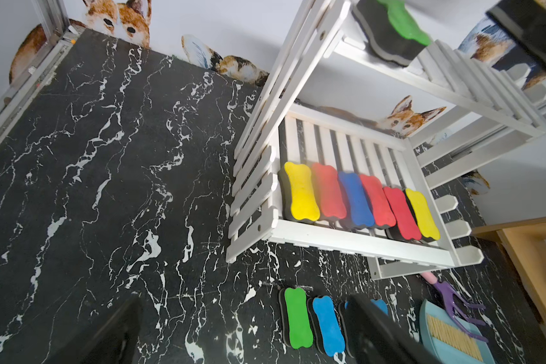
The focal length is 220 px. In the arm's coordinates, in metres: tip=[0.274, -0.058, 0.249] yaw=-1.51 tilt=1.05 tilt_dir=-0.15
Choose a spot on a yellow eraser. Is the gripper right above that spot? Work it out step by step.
Yellow eraser: at (425, 222)
Where the gripper would land: (185, 317)
Offset right in the picture: about 0.295 m
Offset up in the picture: about 0.102 m
Picture right, in the arm's axes = (cos(yaw), sin(yaw)) = (cos(-1.51), sin(-1.51)) = (0.061, -0.998)
Picture up, in the arm's axes = (-sin(yaw), cos(yaw)) = (0.998, 0.061)
Move = offset right * picture right + offset up * picture up = 0.295 * (0.061, -0.998) + 0.102 * (0.998, 0.061) = (0.120, -0.288) m
New position = tip + move = (0.274, -0.058) + (0.120, -0.288) = (0.394, -0.346) m
Length of the move = sqrt(0.120^2 + (-0.288)^2) = 0.312 m
Lined up (within 0.02 m)? 0.312 >= 0.02, so no
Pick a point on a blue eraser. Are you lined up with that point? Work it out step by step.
Blue eraser: at (322, 303)
Where the gripper would land: (185, 317)
Offset right in the picture: about 0.205 m
Offset up in the picture: about 0.017 m
Picture right, in the arm's axes = (cos(yaw), sin(yaw)) = (cos(-1.51), sin(-1.51)) = (0.061, -0.998)
Picture up, in the arm's axes = (-sin(yaw), cos(yaw)) = (0.998, 0.061)
Move = offset right * picture right + offset up * picture up = 0.205 * (0.061, -0.998) + 0.017 * (0.998, 0.061) = (0.029, -0.204) m
New position = tip + move = (0.274, -0.058) + (0.029, -0.204) = (0.303, -0.262) m
Length of the move = sqrt(0.029^2 + (-0.204)^2) = 0.206 m
Lined up (within 0.02 m)? 0.206 >= 0.02, so no
